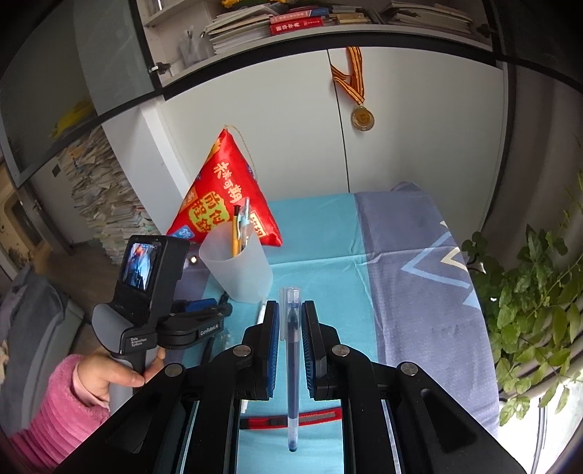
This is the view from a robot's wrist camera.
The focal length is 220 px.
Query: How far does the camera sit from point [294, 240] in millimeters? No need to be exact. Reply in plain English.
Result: The distance from the camera to point [294, 240] is 374 mm.
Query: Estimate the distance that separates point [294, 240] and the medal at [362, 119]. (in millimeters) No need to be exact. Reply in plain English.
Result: The distance from point [294, 240] to the medal at [362, 119] is 373 mm.
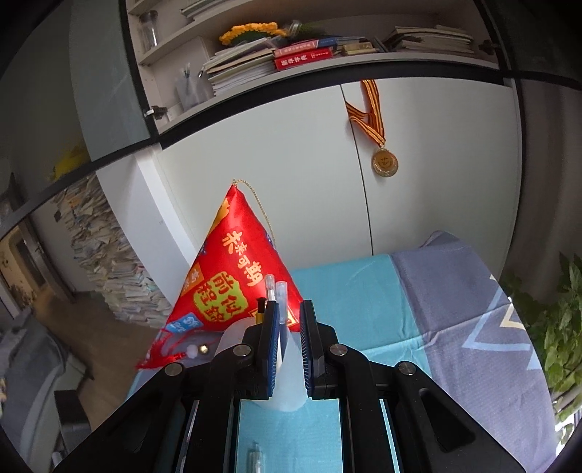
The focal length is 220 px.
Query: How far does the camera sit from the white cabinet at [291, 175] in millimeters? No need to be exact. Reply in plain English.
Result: The distance from the camera to the white cabinet at [291, 175] is 517 mm.
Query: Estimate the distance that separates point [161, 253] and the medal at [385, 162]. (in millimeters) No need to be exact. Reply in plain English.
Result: The distance from point [161, 253] to the medal at [385, 162] is 696 mm.
